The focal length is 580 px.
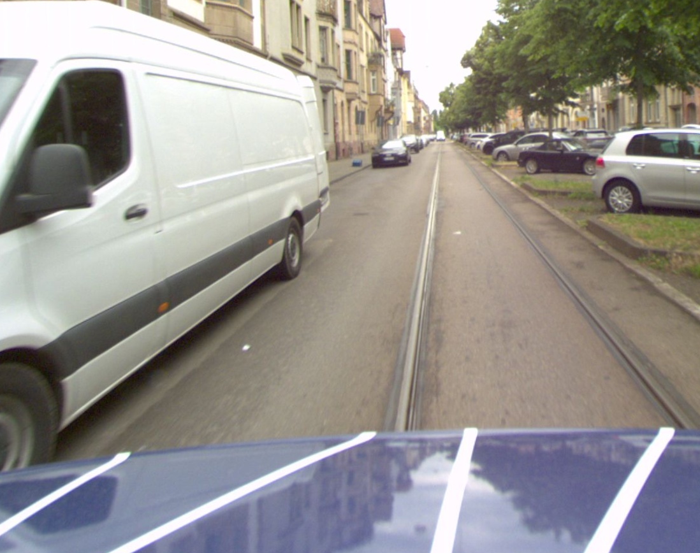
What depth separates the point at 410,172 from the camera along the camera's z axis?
24.7 meters

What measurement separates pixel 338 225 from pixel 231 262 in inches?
260

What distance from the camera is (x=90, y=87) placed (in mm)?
3558

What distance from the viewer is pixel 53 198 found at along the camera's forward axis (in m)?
2.93

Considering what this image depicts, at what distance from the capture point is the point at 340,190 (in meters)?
19.7

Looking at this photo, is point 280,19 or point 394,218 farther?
point 280,19

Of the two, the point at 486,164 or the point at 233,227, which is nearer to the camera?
the point at 233,227

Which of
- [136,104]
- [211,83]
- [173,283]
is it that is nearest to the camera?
[136,104]

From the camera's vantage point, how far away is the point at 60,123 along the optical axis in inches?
135

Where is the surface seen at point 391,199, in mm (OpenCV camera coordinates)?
(1158, -1991, 15454)

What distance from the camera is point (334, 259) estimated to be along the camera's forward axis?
8514mm

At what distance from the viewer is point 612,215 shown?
9.09 m

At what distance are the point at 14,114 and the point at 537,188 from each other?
12.1 meters

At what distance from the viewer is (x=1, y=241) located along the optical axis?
2865mm

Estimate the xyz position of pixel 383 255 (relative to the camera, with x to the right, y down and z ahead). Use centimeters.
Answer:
(52, -29, 838)

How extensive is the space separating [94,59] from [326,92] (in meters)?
30.3

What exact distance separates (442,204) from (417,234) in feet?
13.1

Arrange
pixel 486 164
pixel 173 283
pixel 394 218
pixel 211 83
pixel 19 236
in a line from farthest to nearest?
pixel 486 164, pixel 394 218, pixel 211 83, pixel 173 283, pixel 19 236

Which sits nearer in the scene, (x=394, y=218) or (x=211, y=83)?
(x=211, y=83)

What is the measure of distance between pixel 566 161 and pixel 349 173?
35.3ft

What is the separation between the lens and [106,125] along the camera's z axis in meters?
3.72

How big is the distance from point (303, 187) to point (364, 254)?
1.67 metres

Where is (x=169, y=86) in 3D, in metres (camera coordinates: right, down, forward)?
(-1.29, -1.40, 4.43)
